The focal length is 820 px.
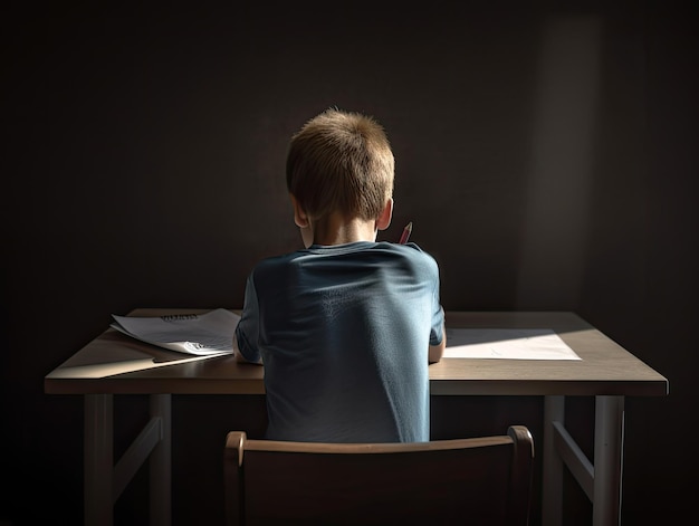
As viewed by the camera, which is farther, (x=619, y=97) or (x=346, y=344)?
(x=619, y=97)

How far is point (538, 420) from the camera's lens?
2.07 metres

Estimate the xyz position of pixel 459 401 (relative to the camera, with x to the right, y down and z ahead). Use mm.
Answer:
(278, 350, 2061)

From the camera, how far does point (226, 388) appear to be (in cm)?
136

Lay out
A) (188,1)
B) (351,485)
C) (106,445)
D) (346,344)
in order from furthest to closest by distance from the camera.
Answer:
(188,1)
(106,445)
(346,344)
(351,485)

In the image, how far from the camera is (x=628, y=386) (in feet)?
4.44

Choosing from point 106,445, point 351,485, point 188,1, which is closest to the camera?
point 351,485

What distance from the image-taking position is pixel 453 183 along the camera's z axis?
6.47 ft

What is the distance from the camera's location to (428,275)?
125 centimetres

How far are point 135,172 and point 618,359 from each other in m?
1.18

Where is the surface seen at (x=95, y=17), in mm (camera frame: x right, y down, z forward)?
(-605, -585, 1942)

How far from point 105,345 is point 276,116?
2.31ft

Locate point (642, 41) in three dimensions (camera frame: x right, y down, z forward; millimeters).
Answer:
(699, -527, 1945)

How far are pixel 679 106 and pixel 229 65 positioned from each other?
1.08 m

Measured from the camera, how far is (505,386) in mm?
1355

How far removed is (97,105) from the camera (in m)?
1.96

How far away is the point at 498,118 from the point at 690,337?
0.72m

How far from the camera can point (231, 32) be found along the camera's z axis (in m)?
1.94

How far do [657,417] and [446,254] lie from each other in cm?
67

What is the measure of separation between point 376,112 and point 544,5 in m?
0.47

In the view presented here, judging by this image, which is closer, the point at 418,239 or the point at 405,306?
the point at 405,306

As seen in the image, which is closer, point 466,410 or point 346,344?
point 346,344

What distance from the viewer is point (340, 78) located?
1.95 meters
